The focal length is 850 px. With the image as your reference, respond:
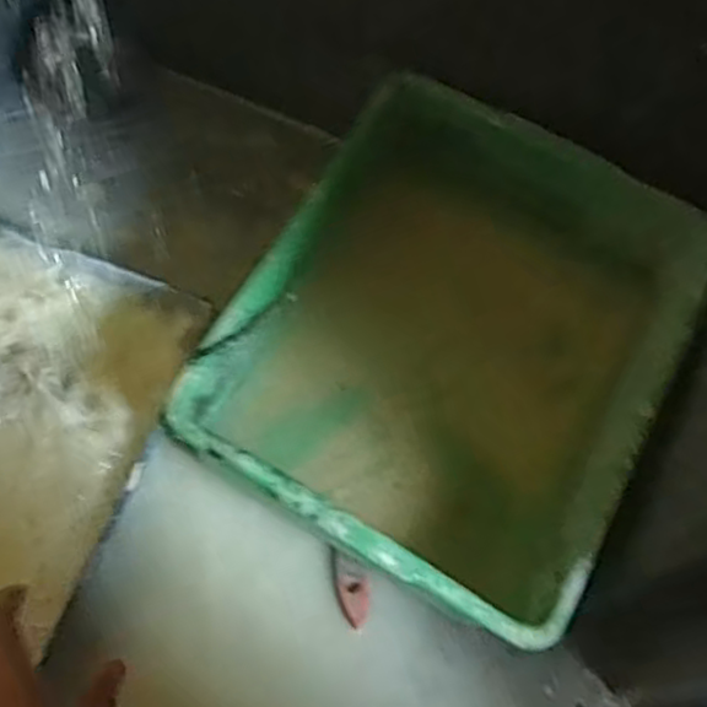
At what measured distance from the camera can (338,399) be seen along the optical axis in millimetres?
719

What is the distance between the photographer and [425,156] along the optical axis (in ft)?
2.554

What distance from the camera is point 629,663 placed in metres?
0.636

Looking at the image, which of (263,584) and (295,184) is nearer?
(263,584)

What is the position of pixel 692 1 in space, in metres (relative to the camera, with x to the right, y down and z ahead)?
(0.233, -0.243, 0.638)

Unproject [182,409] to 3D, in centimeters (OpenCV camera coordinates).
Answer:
(-12.0, 3.9, 58.5)

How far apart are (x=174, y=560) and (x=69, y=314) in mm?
223

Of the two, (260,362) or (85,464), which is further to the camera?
(260,362)

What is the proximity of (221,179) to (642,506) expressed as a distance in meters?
0.493

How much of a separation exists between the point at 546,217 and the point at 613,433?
20.5cm

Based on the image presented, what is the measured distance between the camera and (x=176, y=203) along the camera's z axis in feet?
2.670

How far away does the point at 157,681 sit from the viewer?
2.075 feet

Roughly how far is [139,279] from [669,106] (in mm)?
448

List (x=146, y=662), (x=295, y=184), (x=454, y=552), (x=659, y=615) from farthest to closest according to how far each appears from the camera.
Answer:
(x=295, y=184) → (x=454, y=552) → (x=146, y=662) → (x=659, y=615)

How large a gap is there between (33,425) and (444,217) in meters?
0.405

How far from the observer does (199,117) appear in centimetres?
84.7

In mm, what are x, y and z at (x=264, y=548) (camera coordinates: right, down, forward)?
(-72, 156, 669)

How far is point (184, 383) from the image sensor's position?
1.952 ft

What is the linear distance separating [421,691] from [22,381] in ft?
1.324

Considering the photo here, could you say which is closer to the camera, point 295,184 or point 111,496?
point 111,496

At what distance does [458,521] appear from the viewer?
27.95 inches

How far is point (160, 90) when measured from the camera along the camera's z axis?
82.2 cm

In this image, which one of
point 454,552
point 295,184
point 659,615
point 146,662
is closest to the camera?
point 659,615
